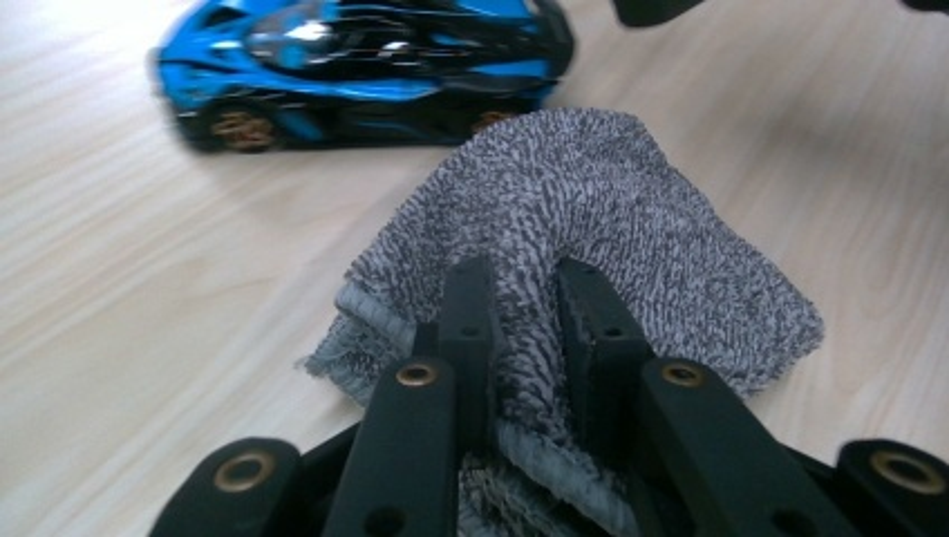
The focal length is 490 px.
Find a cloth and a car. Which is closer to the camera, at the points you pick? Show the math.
Cloth: at (603, 202), depth ≈ 10.0 cm
Car: at (359, 66), depth ≈ 16.6 cm
Comparison: 10.0 < 16.6
Answer: cloth
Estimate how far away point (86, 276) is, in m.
0.146
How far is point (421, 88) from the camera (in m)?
0.169
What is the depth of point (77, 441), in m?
0.125
